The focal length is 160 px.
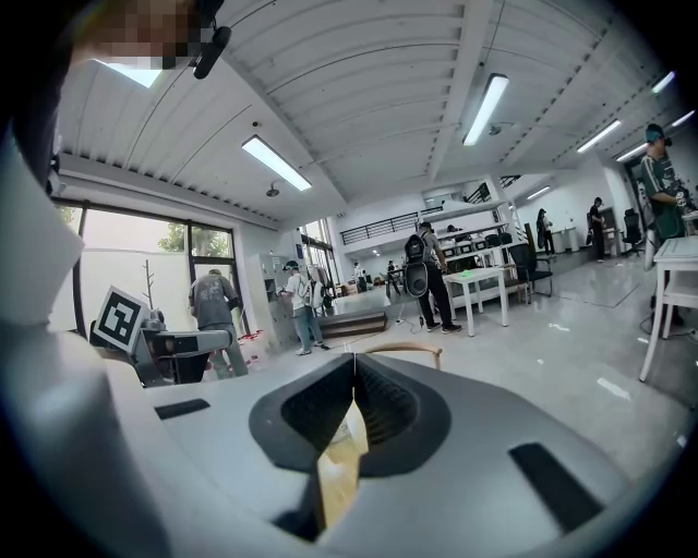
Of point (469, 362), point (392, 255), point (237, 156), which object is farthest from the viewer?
point (392, 255)

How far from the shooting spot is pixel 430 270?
2.147 metres

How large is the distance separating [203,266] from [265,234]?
1.599m

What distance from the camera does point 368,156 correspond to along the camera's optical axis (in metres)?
2.331

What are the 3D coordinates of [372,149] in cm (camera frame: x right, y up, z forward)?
(27.9, 192.4, 218.9)

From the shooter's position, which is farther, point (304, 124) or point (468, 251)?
point (468, 251)

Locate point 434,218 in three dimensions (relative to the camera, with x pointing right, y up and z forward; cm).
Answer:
(149.2, 103.7, 281.0)

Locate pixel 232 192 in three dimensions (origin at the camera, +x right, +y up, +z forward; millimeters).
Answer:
(-2087, 1407, 2285)

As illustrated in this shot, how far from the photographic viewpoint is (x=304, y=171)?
2246mm

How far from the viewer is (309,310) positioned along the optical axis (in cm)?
254.2

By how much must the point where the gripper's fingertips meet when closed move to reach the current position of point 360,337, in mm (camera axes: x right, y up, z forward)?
(115, -1070, 2707)

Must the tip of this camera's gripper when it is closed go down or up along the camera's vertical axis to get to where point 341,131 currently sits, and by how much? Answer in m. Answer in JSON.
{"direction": "up", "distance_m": 1.892}

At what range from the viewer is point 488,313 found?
2.205m

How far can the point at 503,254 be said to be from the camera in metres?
4.088

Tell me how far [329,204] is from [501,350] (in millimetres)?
3980

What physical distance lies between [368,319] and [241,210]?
3.395 m

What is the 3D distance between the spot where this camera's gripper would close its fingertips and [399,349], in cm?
76.3

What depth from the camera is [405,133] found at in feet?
6.115

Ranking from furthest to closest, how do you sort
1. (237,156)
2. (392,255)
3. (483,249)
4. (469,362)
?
(392,255) > (483,249) > (237,156) > (469,362)

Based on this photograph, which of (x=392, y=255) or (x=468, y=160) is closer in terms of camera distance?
(x=468, y=160)

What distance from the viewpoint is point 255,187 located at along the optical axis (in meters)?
2.401

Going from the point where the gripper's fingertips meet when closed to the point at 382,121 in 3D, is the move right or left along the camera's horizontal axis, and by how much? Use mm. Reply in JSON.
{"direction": "right", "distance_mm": 362}

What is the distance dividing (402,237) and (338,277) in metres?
2.348

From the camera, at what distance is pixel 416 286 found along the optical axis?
2.198 metres

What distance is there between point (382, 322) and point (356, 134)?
10.161ft

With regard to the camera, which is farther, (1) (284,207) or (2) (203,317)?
(1) (284,207)

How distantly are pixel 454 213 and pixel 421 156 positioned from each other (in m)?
1.194
